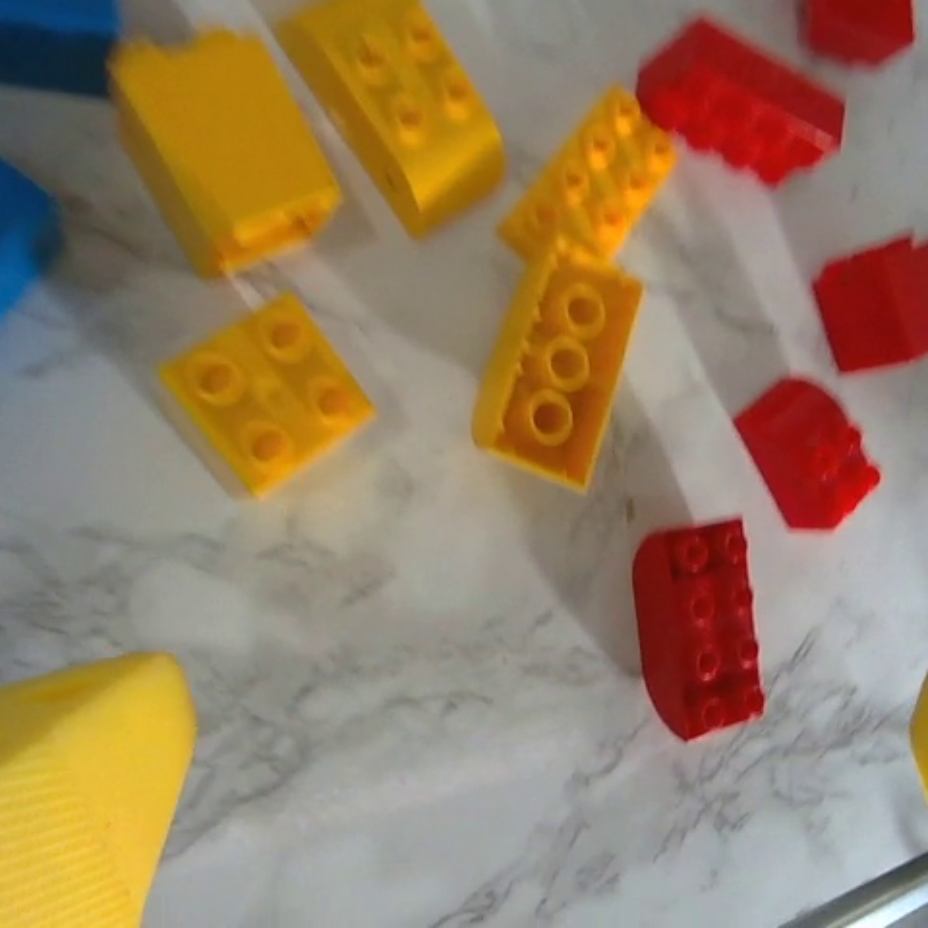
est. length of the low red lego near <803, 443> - 2.0 inches
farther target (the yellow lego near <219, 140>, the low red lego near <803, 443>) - the low red lego
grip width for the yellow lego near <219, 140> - 1.5 inches
